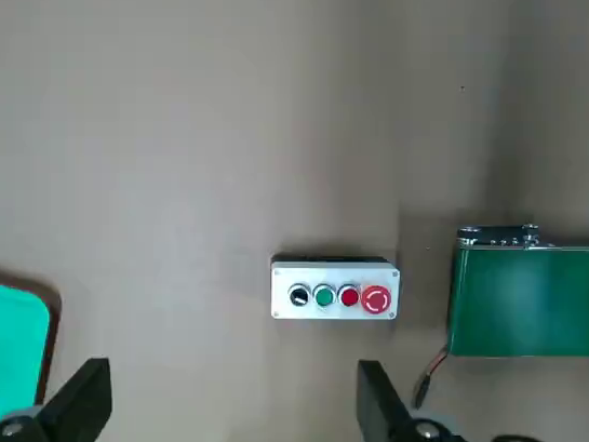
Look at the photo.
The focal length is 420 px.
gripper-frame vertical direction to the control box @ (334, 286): down
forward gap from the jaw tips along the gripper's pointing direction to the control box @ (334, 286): 39.7 cm
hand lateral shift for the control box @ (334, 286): right: 10.2 cm
